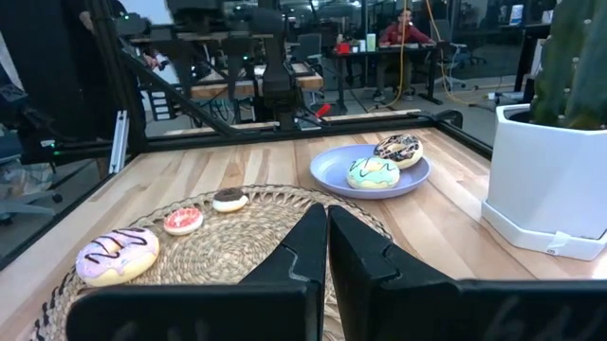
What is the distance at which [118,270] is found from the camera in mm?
313

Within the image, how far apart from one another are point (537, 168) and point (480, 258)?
0.359 feet

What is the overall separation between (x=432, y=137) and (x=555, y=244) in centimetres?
39.9

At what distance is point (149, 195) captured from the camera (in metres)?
0.529

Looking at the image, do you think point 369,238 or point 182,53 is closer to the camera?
point 369,238

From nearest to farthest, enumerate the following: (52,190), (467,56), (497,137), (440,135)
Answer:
(497,137)
(440,135)
(52,190)
(467,56)

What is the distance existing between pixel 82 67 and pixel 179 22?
0.743 meters

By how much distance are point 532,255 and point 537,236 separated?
2.2 cm

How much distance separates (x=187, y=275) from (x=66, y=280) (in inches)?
5.43

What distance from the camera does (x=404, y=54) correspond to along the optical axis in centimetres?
366.3

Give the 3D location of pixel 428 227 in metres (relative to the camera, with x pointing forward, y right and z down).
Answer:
(0.388, 0.158, 0.071)

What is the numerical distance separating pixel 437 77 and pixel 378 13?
47.53 inches

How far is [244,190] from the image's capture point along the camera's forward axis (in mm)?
509

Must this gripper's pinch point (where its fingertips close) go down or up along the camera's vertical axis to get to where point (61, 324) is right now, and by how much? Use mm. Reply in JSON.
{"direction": "down", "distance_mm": 125}

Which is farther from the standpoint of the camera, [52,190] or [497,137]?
[52,190]

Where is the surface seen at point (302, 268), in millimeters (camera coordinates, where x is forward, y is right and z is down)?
(63, 0, 20)

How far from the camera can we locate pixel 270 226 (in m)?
0.406

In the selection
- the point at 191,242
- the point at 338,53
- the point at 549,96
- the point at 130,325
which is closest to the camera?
the point at 130,325

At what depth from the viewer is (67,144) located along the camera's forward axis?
0.762 m

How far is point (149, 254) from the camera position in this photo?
0.339 m

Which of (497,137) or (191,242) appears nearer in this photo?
(497,137)

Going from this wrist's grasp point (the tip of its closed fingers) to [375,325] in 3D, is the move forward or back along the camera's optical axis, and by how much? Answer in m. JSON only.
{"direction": "back", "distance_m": 0.047}

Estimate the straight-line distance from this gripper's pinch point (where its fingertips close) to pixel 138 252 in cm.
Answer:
30.0

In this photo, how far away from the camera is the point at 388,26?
3.443 meters

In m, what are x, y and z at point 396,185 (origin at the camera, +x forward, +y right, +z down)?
(0.480, 0.146, 0.021)

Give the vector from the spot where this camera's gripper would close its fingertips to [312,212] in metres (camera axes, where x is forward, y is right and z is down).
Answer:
(-0.011, -0.008, -0.005)

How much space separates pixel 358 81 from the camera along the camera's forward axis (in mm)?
3893
